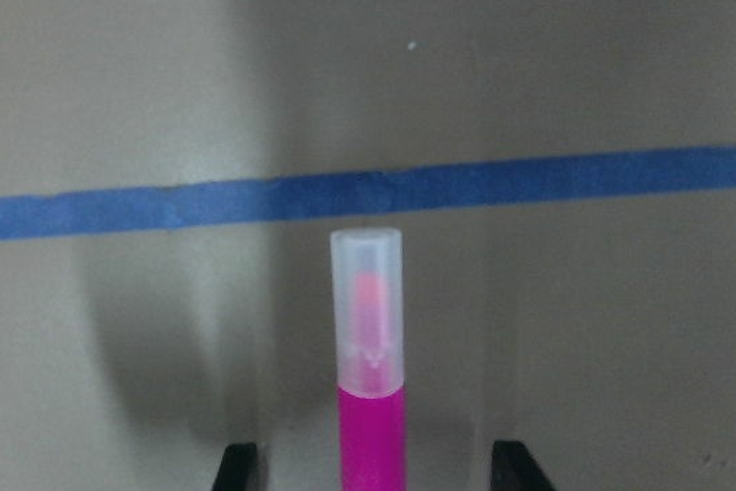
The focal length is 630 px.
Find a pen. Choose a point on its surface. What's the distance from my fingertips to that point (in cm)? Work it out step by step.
Where the fingertips would meet: pixel (373, 474), depth ≈ 16.0 cm
Pen: pixel (368, 254), depth ≈ 14.1 cm
Ahead = object depth - fingertip depth = 14.1 - 16.0 = -1.9 cm
Right of the fingertips ≈ -0.3 cm
Down from the fingertips ≈ -5.6 cm
Total distance = sqrt(ahead^2 + right^2 + down^2) = sqrt((-1.9)^2 + (-0.3)^2 + (-5.6)^2) = 5.9 cm
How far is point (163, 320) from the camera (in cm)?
15.0
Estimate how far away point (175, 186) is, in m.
0.144
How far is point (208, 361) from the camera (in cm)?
15.2
